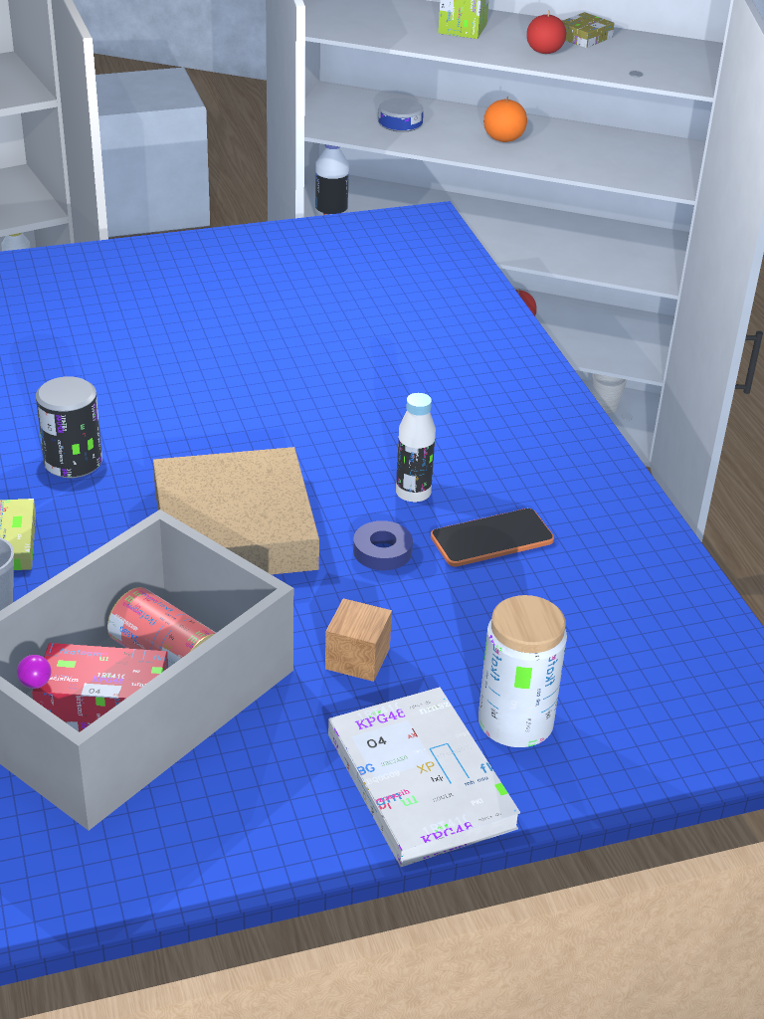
Estimate how far from the lens the phone seen at (x=491, y=536) is. -> 1.89 m.
How much further from the camera does the can seen at (x=69, y=427) appear to be than the spot at pixel (x=499, y=689)? -> 0.33 m.
How far is the spot at pixel (x=118, y=747) from me, looking through this camera? -> 1.50 m.
Give the depth of the bottle seen at (x=416, y=450) relative to the camera. -> 1.90 m.
what is distance of the spot at pixel (x=95, y=563) to the camera -> 1.66 m.
